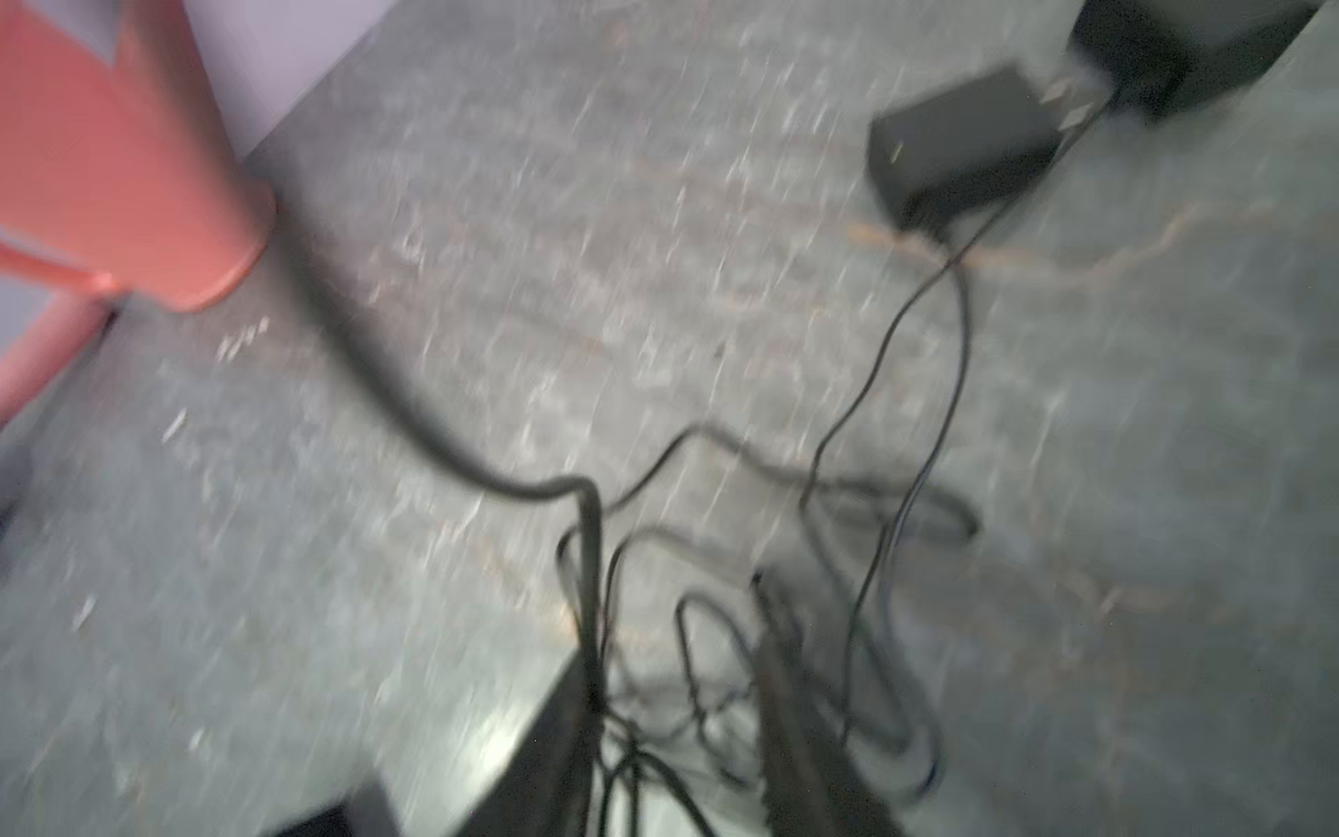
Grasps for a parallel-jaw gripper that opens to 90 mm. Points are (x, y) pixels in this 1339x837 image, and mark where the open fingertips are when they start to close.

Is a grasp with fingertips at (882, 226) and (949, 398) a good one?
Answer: No

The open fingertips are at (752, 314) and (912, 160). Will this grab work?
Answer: No

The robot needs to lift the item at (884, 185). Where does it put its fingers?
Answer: [[840, 209], [1084, 146]]

